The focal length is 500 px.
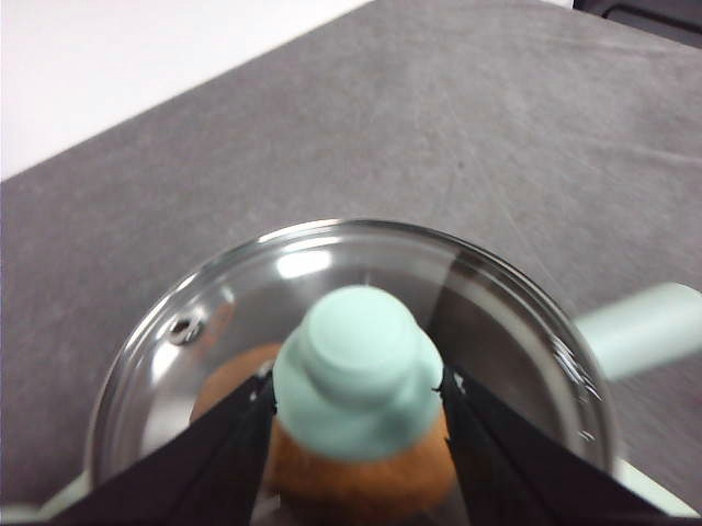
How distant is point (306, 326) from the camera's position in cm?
12.7

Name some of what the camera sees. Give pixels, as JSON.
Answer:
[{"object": "glass", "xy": [225, 384]}]

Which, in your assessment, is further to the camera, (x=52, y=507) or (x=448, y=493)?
(x=52, y=507)

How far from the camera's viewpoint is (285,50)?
58.9cm

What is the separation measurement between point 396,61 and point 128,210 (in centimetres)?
33.8

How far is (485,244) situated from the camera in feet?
1.29

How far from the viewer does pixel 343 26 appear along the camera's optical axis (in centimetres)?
62.7

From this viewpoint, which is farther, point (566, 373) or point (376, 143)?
point (376, 143)

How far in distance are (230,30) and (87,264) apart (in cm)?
30.6

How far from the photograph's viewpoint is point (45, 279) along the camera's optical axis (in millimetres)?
367

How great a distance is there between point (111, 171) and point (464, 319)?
37.3 cm

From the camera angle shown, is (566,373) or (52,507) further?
(52,507)

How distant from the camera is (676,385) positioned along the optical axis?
12.53 inches

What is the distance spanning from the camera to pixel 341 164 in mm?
453

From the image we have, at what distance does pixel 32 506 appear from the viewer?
267 mm

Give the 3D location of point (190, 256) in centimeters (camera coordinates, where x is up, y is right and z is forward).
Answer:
(0.5, -12.9, 38.2)

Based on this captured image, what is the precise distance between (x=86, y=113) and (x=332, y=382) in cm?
45.9

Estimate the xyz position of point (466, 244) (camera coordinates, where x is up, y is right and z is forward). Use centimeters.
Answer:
(0.8, 4.5, 20.9)
